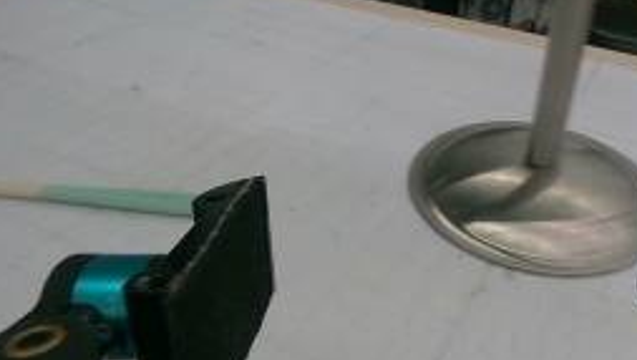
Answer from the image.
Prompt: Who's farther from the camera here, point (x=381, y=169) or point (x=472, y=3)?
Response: point (x=472, y=3)

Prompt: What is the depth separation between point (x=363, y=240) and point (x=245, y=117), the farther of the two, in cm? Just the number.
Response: 11.1

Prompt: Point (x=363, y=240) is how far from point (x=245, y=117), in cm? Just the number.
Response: 15.1

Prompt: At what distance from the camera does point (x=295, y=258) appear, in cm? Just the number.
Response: 27.0

